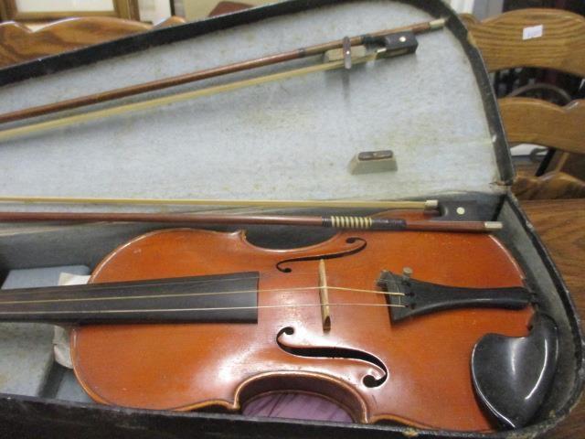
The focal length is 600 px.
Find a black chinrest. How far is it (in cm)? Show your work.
Pixel: (515, 371)
Edges: (494, 415), (545, 315)
Span in the image = √((545 − 494)² + (415 − 315)²) = 112 px
Physical span ≈ 7.5 cm
Distance from the camera = focal length × physical span ÷ span in the image = 600 × 7.5 ÷ 112 = 40.2 cm
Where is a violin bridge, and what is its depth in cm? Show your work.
Pixel: (324, 297)
Edges: (321, 259), (326, 331)
Span in the image = √((326 − 321)² + (331 − 259)²) = 72 px
Physical span ≈ 5.3 cm
Distance from the camera = focal length × physical span ÷ span in the image = 600 × 5.3 ÷ 72 = 44.2 cm
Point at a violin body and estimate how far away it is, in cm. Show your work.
Pixel: (298, 331)
Edges: (71, 338), (528, 320)
Span in the image = √((528 − 71)² + (338 − 320)²) = 457 px
Physical span ≈ 32.7 cm
Distance from the camera = focal length × physical span ÷ span in the image = 600 × 32.7 ÷ 457 = 42.9 cm
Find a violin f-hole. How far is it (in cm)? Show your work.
Pixel: (335, 355)
Edges: (276, 337), (388, 373)
Span in the image = √((388 − 276)² + (373 − 337)²) = 118 px
Physical span ≈ 8.3 cm
Distance from the camera = focal length × physical span ÷ span in the image = 600 × 8.3 ÷ 118 = 42.2 cm
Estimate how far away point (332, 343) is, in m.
0.42
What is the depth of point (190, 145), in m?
0.55
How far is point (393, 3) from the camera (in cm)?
56.8
